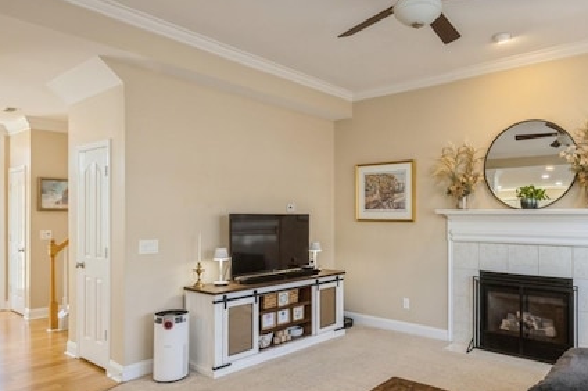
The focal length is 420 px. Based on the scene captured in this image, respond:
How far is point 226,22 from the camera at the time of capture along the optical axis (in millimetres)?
3726

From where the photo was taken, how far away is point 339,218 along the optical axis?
19.1 feet

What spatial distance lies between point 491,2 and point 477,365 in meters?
3.21

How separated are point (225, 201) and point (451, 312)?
282 cm

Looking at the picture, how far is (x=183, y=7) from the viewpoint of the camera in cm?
351

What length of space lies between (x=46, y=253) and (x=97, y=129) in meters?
3.18

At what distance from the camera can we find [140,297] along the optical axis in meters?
4.00

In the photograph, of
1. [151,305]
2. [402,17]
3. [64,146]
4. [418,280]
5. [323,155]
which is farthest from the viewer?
[64,146]

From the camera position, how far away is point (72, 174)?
470cm

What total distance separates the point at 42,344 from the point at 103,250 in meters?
1.79

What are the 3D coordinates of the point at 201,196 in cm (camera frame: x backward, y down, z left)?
(-446, 2, 91)

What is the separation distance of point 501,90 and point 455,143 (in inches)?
28.9

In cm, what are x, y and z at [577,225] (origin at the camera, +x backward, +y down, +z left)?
(-365, 28, -272)

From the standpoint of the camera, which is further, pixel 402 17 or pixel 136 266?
pixel 136 266

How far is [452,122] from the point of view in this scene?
184 inches

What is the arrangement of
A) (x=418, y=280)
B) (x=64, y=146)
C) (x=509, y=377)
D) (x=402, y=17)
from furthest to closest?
(x=64, y=146)
(x=418, y=280)
(x=509, y=377)
(x=402, y=17)

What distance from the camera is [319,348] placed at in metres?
4.53

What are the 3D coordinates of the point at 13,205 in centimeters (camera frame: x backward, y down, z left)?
(-704, 18, 419)

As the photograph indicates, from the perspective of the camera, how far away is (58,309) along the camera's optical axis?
6.18 metres

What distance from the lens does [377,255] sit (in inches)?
211

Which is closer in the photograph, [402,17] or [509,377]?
[402,17]

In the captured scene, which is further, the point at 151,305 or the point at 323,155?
the point at 323,155

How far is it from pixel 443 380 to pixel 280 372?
1485 mm
